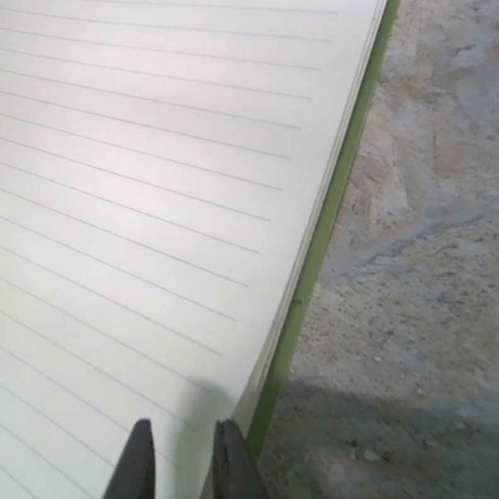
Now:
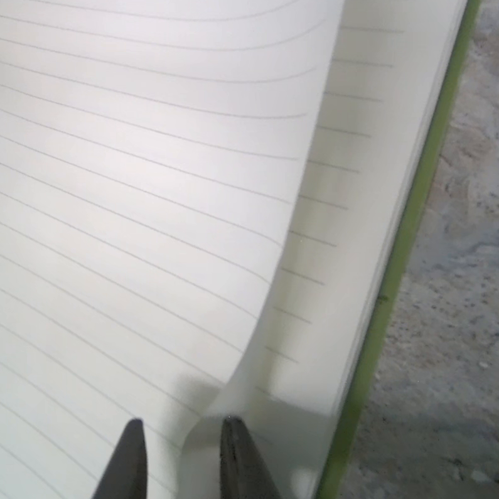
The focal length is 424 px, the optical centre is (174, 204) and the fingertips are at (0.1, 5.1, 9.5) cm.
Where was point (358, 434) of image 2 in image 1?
[273, 422]
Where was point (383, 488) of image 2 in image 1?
[293, 469]
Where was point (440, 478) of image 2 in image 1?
[340, 458]
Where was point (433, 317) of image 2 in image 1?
[338, 319]
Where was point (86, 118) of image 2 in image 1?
[62, 137]
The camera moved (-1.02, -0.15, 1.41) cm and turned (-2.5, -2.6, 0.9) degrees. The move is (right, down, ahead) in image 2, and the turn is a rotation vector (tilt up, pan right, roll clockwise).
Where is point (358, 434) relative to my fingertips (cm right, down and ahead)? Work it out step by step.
Same point in image 1: (273, 422)
Lens distortion: small
Without the rotation = (273, 422) rotated by (2.5, 2.6, -0.9) degrees = (294, 400)
Disparity in x = 294 - 358 = -64 px
Pixels from centre = 294 - 174 = 120 px
Depth = (focal length · move right - pixels from centre · move ahead) / disparity = (424 · (-1.02) - 120 · 1.41) / (-64) = (-432.48 - 169.2) / (-64) = -601.68 / (-64) = 9.4 cm
Right of the camera ≈ 4.0 cm
Down from the camera ≈ 4.8 cm
Offset = (right, down, depth) - fingertips = (4.0, 4.8, 9.4) - (0.1, 5.1, 9.5) = (3.9, -0.3, -0.1) cm
Between the fingers? maybe
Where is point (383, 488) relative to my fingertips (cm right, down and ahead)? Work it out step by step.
Same point in image 1: (293, 469)
Lens distortion: small
Without the rotation = (293, 469) rotated by (2.5, 2.6, -0.9) degrees = (315, 445)
Disparity in x = 315 - 383 = -68 px
Pixels from centre = 315 - 174 = 141 px
Depth = (focal length · move right - pixels from centre · move ahead) / disparity = (424 · (-1.02) - 141 · 1.41) / (-68) = (-432.48 - 198.81) / (-68) = -631.29 / (-68) = 9.3 cm
Right of the camera ≈ 4.6 cm
Down from the camera ≈ 5.8 cm
Offset = (right, down, depth) - fingertips = (4.6, 5.8, 9.3) - (0.1, 5.1, 9.5) = (4.5, 0.7, -0.2) cm
Between the fingers? maybe
